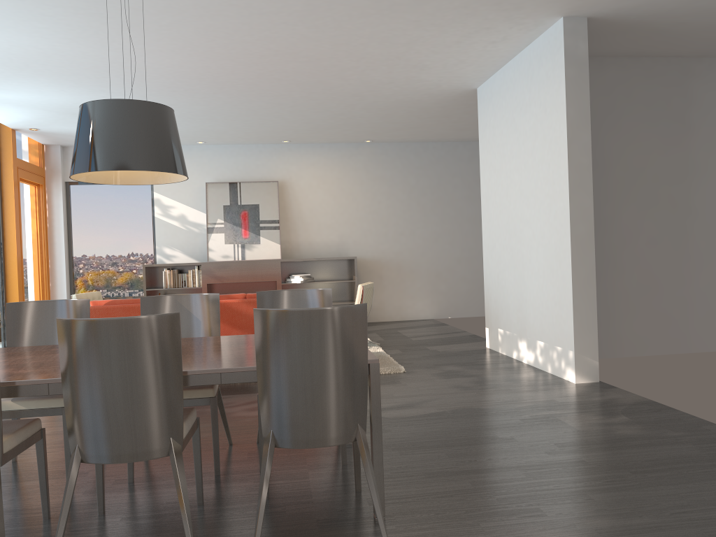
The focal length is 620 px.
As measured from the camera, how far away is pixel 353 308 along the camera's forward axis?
2.53 m

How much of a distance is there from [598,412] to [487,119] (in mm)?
3940

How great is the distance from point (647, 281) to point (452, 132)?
460cm

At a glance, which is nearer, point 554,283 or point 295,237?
point 554,283

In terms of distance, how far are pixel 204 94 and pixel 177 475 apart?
5712 mm

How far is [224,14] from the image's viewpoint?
4.98m

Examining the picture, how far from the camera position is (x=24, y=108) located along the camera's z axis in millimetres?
7673

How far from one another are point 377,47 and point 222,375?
13.8ft

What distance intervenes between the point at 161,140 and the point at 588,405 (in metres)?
3.50

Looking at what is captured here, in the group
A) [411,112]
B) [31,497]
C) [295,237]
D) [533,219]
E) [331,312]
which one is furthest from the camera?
[295,237]

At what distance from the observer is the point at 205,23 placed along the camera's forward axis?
5152mm

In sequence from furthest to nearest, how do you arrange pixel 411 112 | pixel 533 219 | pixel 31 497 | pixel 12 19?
1. pixel 411 112
2. pixel 533 219
3. pixel 12 19
4. pixel 31 497

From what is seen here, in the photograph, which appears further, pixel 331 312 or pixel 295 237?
pixel 295 237

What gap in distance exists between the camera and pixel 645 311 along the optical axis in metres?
6.54

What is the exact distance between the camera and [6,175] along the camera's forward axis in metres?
8.72

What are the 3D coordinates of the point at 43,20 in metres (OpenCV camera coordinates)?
(-2.52, -1.94, 4.97)

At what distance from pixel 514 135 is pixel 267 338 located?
15.4ft

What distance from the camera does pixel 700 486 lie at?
297cm

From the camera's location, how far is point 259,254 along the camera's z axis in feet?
33.7

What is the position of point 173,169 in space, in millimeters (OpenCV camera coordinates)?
(-901, -456, 3022)

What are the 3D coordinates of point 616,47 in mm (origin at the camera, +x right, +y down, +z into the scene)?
(2577, -2146, 6184)

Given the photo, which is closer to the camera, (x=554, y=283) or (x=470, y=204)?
(x=554, y=283)

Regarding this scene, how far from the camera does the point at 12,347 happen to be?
3.58 m
